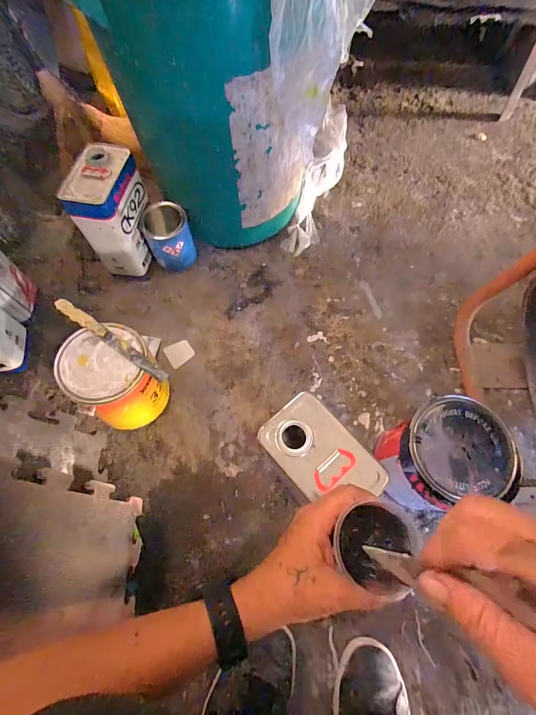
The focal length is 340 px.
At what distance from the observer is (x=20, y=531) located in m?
0.404

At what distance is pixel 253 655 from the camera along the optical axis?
47.8cm

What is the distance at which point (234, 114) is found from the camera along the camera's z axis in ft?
1.881

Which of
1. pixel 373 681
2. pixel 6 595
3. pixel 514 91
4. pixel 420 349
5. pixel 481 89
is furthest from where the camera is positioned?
pixel 481 89

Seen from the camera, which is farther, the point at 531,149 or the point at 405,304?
the point at 531,149

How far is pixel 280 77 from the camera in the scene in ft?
1.601

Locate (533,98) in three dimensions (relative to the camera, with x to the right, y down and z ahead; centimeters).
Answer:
(90.1, -88.1, 115.2)

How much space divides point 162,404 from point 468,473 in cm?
56.8

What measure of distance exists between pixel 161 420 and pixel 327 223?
2.199 ft

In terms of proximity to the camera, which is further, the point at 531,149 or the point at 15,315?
the point at 531,149

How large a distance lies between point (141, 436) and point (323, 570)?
53.5 cm

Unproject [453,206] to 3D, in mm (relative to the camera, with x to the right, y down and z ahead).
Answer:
(533, -434, 974)

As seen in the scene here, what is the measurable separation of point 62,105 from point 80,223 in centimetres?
40.9

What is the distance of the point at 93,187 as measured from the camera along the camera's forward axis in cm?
68.2

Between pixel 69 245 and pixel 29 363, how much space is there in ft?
1.112

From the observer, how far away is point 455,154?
1.047 m

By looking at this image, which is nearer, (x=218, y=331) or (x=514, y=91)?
(x=218, y=331)

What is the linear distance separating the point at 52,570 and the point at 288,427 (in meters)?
0.350

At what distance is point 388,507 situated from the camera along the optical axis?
0.997 feet

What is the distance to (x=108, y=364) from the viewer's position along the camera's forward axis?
59.9 centimetres

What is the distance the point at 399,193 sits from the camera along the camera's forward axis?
3.221 ft

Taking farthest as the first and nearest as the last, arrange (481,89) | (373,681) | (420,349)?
(481,89)
(420,349)
(373,681)

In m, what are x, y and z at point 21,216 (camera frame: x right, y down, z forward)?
(-0.600, -0.342, 0.823)
